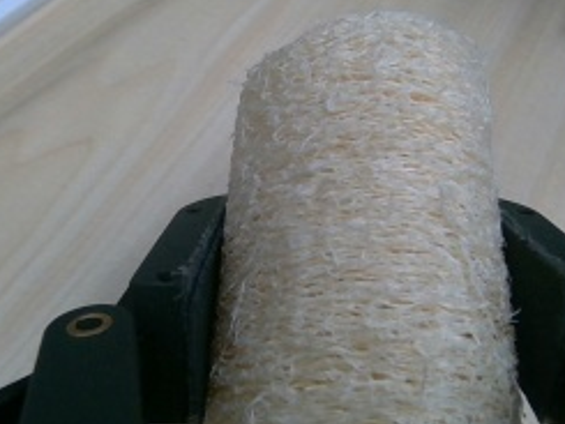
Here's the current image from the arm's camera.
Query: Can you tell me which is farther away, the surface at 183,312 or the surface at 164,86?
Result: The surface at 164,86
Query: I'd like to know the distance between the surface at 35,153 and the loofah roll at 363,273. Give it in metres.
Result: 0.136 m
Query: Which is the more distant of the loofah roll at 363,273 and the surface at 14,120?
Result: The surface at 14,120
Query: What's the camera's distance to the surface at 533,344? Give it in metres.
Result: 0.071 m
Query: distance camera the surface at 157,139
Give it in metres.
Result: 0.164 m
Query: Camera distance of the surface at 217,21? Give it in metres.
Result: 0.192 m
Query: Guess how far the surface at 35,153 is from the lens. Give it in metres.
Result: 0.160 m
